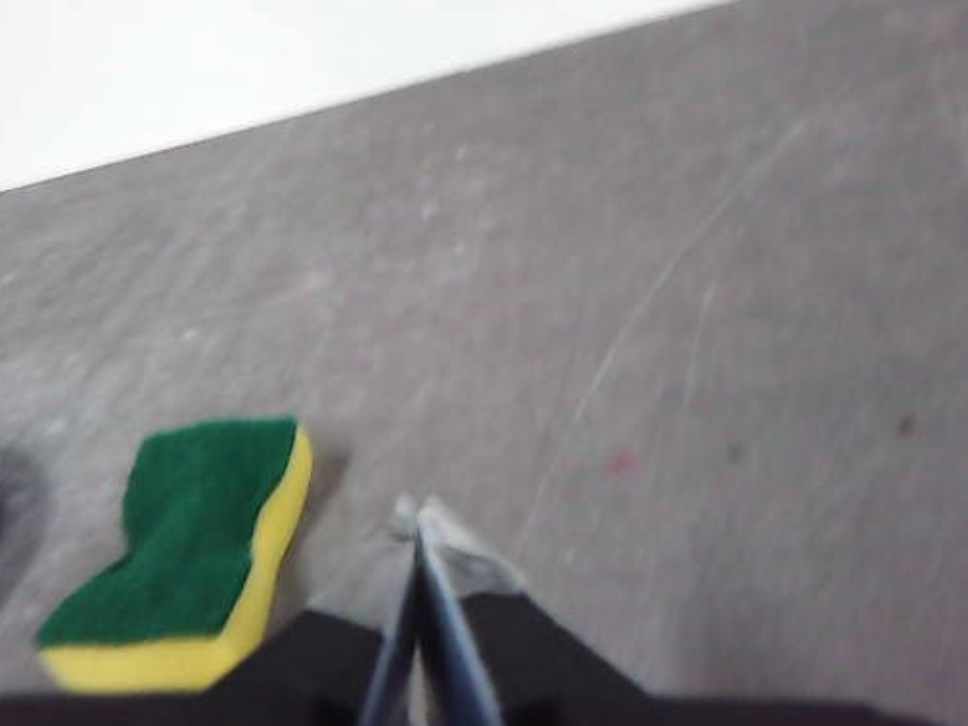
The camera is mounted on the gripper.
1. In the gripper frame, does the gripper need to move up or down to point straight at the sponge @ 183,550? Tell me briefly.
It's down.
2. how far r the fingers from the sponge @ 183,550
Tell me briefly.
About 17.5 centimeters straight-line.
